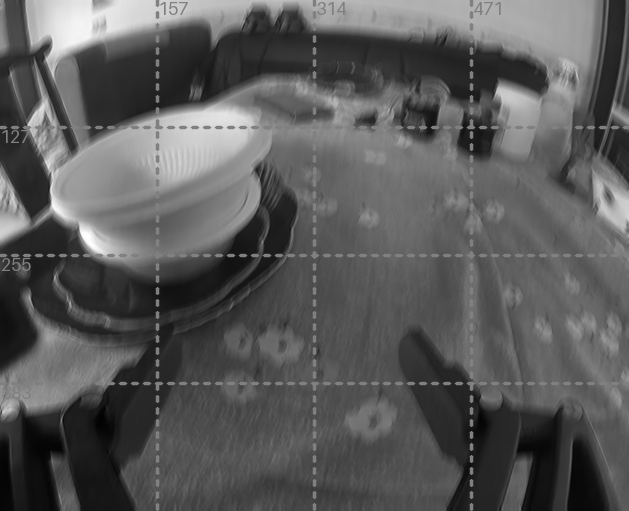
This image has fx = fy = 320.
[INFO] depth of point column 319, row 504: 11.4 centimeters
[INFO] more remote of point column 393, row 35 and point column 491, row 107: point column 393, row 35
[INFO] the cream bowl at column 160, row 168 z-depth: 23.1 centimeters
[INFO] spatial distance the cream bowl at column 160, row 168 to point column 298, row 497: 24.8 centimeters
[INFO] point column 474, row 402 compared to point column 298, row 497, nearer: point column 474, row 402
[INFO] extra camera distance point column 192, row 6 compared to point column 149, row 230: 126.0 centimeters
